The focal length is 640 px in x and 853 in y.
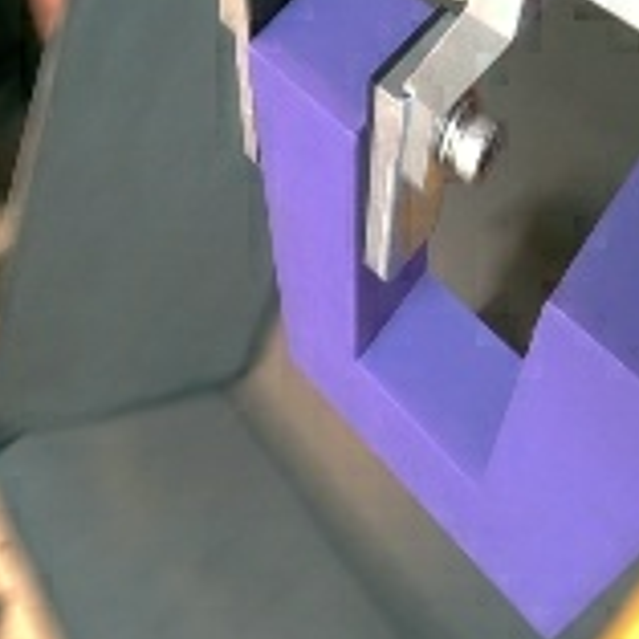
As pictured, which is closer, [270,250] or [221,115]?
[221,115]

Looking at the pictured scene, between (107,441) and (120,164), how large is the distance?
0.598 feet

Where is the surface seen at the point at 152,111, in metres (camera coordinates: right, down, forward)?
(-0.124, -0.116, 0.467)

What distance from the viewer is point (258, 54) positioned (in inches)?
5.09

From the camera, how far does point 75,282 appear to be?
0.510 metres

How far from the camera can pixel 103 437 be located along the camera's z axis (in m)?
0.545

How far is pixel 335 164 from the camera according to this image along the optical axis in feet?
0.419

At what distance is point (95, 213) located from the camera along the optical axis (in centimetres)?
49.1

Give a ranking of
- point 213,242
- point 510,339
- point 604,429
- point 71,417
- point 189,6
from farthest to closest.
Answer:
point 71,417 → point 213,242 → point 189,6 → point 510,339 → point 604,429

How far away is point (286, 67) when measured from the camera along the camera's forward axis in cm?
12.7

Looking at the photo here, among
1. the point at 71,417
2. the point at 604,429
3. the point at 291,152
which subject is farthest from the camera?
the point at 71,417

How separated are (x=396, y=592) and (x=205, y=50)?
1.075 feet

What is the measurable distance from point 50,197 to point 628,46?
407 mm

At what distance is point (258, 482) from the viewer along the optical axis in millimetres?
513

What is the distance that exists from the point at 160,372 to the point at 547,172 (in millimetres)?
328

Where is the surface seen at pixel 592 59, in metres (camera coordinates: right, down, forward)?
(0.161, -0.116, 0.377)

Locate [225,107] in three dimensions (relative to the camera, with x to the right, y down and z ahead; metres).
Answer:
(-0.069, -0.118, 0.467)

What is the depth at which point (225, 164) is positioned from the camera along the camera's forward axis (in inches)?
18.96

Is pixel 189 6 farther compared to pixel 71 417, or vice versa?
pixel 71 417

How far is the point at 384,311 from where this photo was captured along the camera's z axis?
0.172 meters

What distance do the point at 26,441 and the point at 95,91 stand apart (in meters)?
0.245

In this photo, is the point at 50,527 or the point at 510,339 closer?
the point at 510,339

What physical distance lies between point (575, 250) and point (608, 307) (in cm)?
30.1
